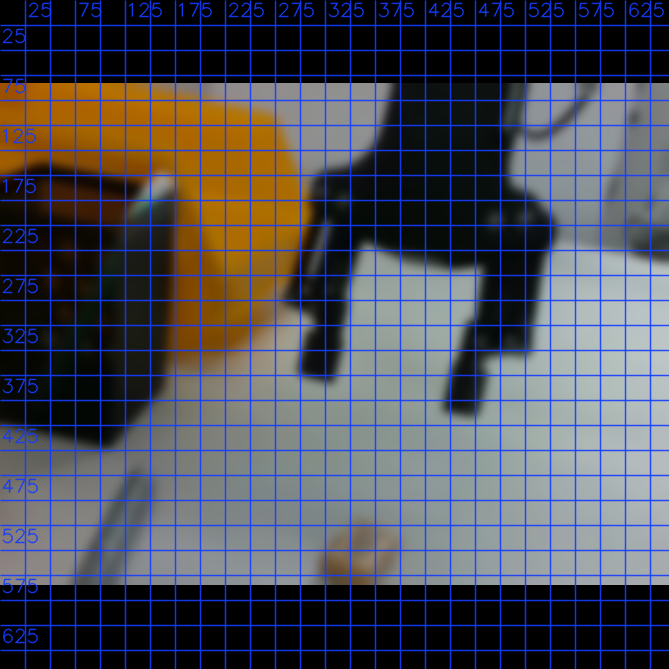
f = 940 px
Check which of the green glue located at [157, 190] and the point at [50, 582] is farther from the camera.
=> The green glue located at [157, 190]
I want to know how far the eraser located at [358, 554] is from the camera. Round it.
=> 37 cm
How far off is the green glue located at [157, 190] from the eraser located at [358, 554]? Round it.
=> 19 cm
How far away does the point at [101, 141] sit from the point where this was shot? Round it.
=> 50 cm
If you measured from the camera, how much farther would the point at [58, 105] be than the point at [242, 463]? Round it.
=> 19 cm
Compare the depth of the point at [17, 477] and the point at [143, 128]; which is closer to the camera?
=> The point at [17, 477]
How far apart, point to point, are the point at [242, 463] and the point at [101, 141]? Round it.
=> 19 cm
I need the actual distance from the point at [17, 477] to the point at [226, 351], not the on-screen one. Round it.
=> 18 cm
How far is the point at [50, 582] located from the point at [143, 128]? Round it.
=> 36 cm
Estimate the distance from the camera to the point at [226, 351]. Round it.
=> 56 cm
